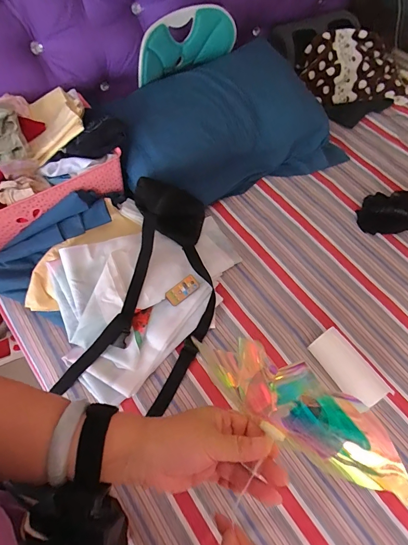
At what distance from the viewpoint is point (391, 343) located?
0.849 m

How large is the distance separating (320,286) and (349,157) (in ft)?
1.506

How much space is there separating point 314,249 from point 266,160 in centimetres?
30.3

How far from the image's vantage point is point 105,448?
282 millimetres

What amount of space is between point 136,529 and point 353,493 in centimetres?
43.8

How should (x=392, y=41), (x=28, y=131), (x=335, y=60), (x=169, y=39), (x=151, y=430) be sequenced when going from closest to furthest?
(x=151, y=430)
(x=28, y=131)
(x=169, y=39)
(x=335, y=60)
(x=392, y=41)

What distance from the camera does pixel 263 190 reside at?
1.012 meters

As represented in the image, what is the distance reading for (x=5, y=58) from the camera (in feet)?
2.632

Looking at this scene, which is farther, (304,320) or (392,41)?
(392,41)

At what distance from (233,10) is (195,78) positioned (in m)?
0.363

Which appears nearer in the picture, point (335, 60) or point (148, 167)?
point (148, 167)

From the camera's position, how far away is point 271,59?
3.273ft

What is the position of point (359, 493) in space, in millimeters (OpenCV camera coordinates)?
(317, 450, 682)

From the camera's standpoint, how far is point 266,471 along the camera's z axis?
0.997 feet

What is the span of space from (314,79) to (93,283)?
3.243 feet

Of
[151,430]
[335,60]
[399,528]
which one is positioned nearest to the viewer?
[151,430]

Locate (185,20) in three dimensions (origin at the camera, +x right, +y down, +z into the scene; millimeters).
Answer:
(-51, -675, 898)

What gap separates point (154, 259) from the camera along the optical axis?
0.828 metres

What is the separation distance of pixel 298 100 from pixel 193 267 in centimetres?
61.6

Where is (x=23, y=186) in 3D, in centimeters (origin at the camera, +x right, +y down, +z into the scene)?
(-39.0, -18.5, 72.4)

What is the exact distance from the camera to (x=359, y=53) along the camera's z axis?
113.0cm

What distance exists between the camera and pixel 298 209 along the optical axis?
98.9cm

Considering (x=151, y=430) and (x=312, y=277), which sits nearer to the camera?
(x=151, y=430)
